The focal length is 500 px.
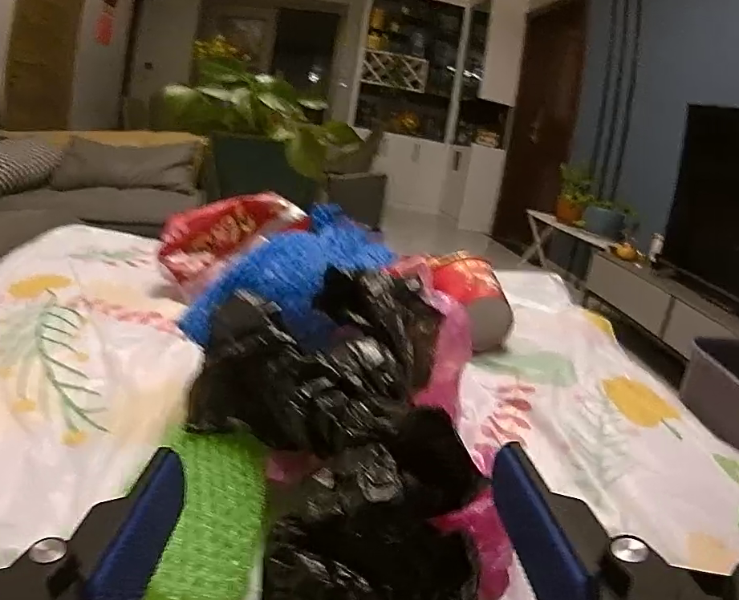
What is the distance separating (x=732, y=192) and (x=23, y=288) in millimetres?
2303

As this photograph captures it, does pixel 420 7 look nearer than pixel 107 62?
No

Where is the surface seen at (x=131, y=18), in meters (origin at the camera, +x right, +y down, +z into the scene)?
(-2.062, -2.562, 3.461)

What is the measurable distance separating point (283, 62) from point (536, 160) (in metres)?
2.65

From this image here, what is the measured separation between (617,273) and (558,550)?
2341 millimetres

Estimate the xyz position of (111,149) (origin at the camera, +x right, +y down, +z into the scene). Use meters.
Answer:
(-1.110, -0.675, 1.848)

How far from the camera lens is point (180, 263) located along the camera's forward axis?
1.369ft

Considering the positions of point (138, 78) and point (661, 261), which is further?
point (138, 78)

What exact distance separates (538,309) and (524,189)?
12.230 feet

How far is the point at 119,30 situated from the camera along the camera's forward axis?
327.0cm

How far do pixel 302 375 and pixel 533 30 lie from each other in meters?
4.62

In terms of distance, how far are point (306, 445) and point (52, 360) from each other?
7.42 inches

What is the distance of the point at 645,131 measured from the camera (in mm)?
2389

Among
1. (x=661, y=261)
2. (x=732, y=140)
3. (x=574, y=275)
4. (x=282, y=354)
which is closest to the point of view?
(x=282, y=354)

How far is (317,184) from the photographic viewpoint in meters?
0.69

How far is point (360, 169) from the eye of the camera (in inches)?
145.81

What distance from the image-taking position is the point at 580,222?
8.635 feet

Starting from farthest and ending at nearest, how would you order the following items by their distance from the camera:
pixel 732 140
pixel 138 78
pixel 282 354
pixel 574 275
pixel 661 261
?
pixel 138 78 > pixel 574 275 > pixel 661 261 > pixel 732 140 > pixel 282 354

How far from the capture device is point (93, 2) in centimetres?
266.7

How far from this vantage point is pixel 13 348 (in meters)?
0.26

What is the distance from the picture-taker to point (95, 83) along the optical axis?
3.10 metres

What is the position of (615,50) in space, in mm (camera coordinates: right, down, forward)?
(1637, -1655, 2624)

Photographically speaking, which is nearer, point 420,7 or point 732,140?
point 732,140
